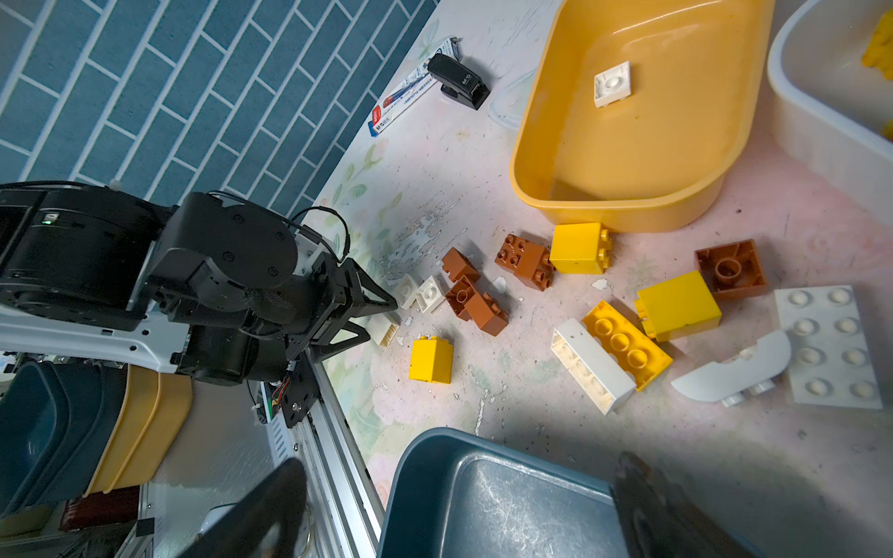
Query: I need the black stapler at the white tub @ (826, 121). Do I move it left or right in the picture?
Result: right
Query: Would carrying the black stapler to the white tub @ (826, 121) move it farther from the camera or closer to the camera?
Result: closer
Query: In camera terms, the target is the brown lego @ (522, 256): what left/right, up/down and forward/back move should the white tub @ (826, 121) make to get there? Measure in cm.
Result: left by 14 cm, down by 6 cm, forward by 12 cm
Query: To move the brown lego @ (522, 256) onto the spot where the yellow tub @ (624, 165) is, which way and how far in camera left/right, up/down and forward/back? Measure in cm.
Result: right by 9 cm, up by 8 cm, forward by 0 cm
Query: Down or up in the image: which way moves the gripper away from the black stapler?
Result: down
